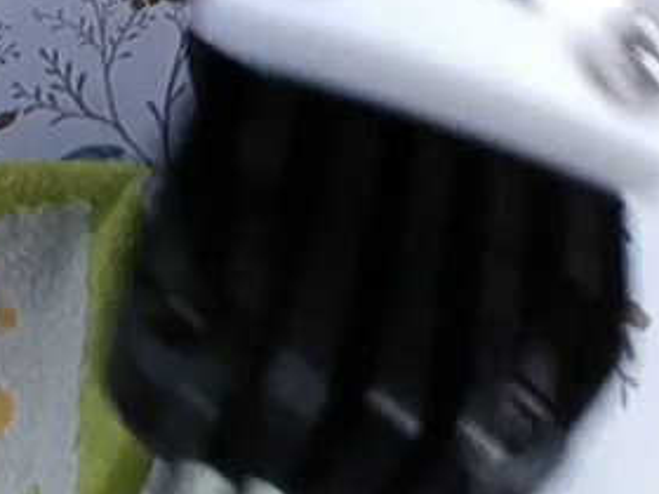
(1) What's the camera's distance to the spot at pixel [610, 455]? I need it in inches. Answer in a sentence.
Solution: From where the picture was taken, the spot at pixel [610, 455] is about 7.2 inches away.
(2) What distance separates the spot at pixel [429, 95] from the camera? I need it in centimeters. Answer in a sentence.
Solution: Measured from the camera, the spot at pixel [429, 95] is 5.0 centimeters away.
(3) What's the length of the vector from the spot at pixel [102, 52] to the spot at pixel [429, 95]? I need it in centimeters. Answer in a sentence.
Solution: In the real scene, the spot at pixel [102, 52] and the spot at pixel [429, 95] are separated by 20.5 centimeters, point to point.
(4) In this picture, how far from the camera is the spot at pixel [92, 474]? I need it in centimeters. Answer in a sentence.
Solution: From the lens, the spot at pixel [92, 474] is about 15.4 centimeters away.
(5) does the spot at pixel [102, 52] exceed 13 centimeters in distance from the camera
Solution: yes
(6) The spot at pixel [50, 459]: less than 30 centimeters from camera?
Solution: yes
